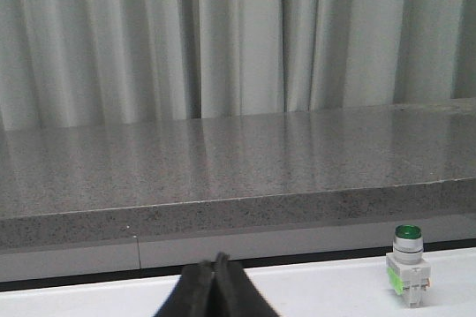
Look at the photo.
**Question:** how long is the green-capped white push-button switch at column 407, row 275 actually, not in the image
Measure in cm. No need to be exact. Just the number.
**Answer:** 9

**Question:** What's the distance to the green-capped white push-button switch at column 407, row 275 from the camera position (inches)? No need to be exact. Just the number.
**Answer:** 17

